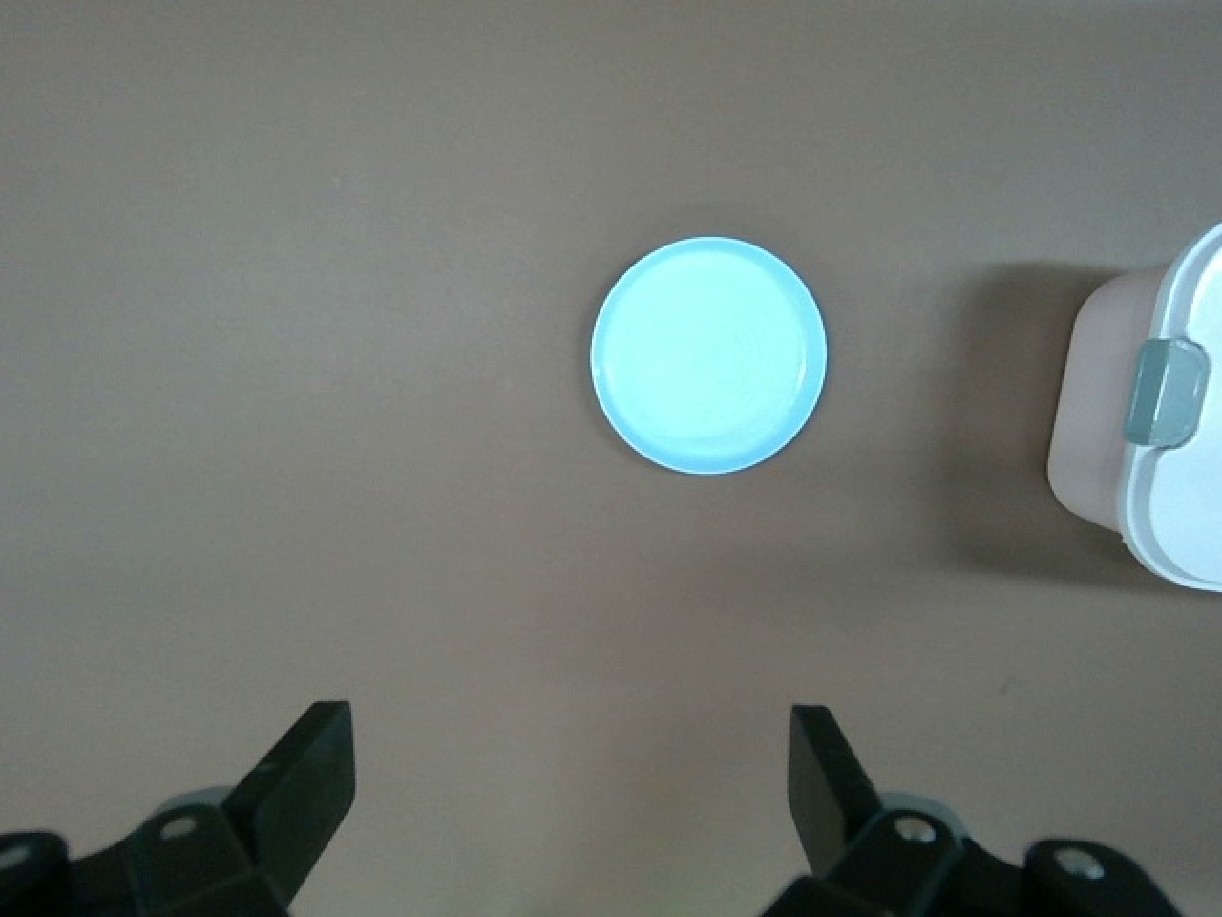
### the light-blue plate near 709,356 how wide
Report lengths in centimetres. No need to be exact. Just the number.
18

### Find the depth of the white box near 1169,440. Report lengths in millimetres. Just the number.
450

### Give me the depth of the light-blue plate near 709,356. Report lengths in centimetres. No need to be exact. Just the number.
60

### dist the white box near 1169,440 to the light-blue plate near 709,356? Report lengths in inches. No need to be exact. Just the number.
12

